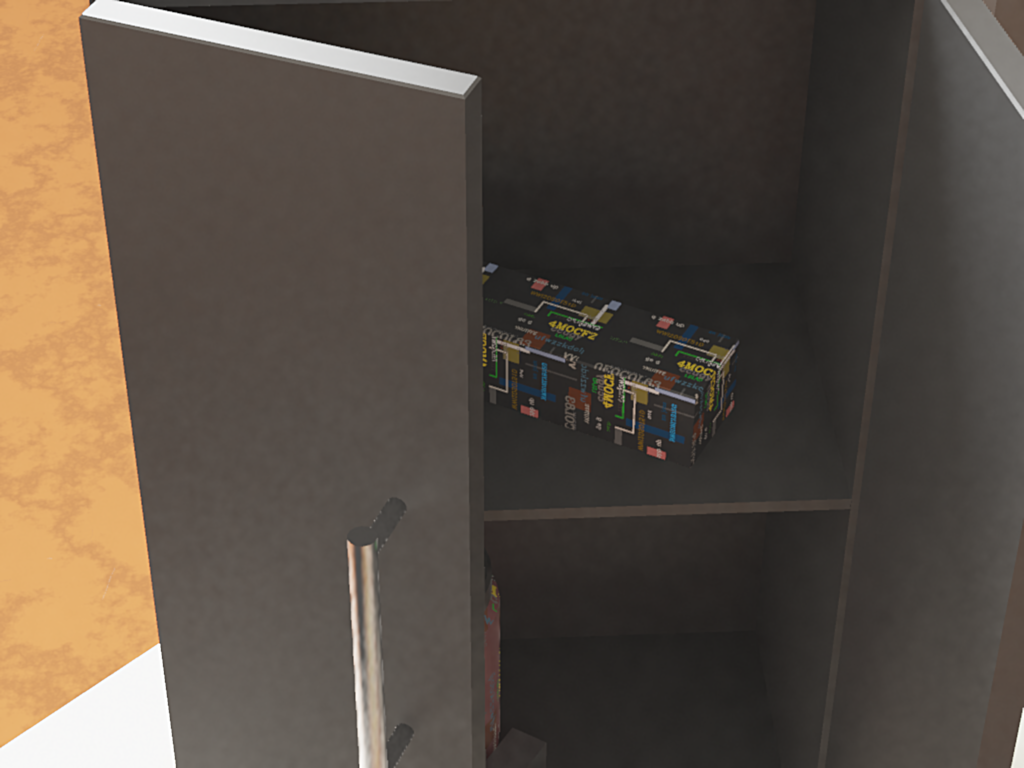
Question: What's the distance from my viewpoint to the surface at column 626, row 526? I need it in cm.
Answer: 116.7 centimetres

Question: What's the distance from my viewpoint to the surface at column 958, row 692? I need it in cm.
Answer: 84.4 centimetres

Question: What's the distance from my viewpoint to the surface at column 725, row 165? I need it in cm.
Answer: 103.4 centimetres

Question: What's the distance from my viewpoint to the surface at column 628, row 258? I need it in cm.
Answer: 106.3 centimetres

